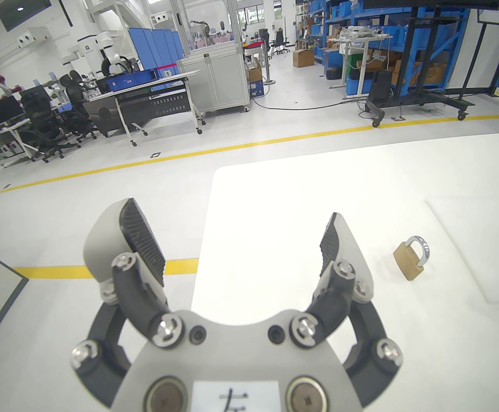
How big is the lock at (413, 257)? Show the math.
Physical size ≈ 4.2 cm
Opposite edges: (403, 242), (422, 270)
Size in pixels = √((422 - 403)² + (270 - 242)²) = 34 px
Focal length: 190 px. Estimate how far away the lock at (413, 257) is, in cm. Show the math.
Depth = focal length · physical size / size in pixels = 190 · 4.2 / 34 = 23.5 cm
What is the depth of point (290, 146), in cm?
195.9
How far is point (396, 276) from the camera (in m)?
0.256
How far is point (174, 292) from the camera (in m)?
1.004
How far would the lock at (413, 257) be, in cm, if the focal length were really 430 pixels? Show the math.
Depth = focal length · physical size / size in pixels = 430 · 4.2 / 34 = 53.1 cm
